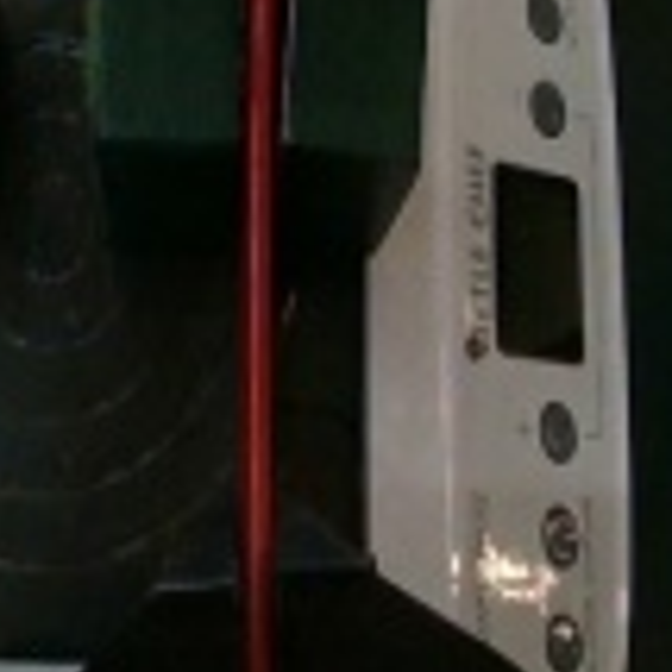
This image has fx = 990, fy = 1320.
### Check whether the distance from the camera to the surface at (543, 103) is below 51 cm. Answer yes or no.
yes

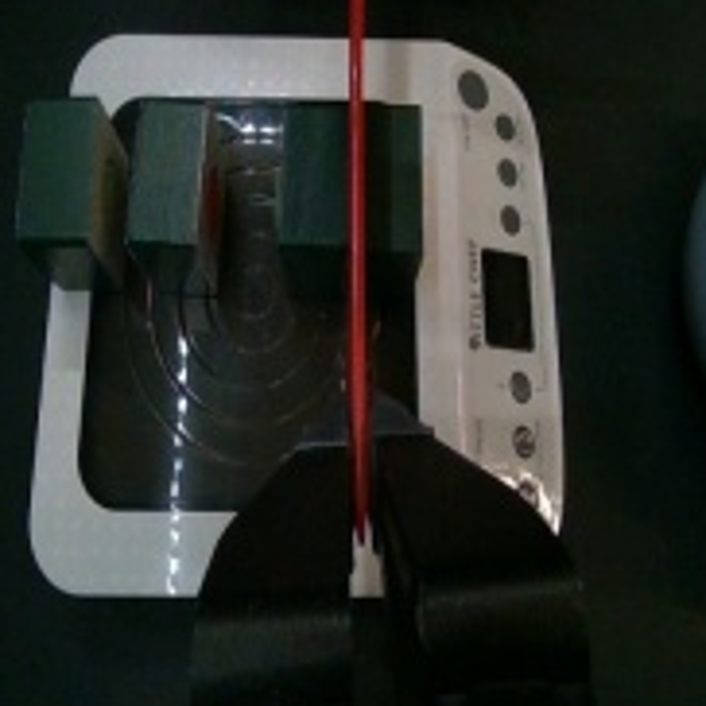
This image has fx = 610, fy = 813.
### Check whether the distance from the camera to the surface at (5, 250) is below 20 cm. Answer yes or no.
no

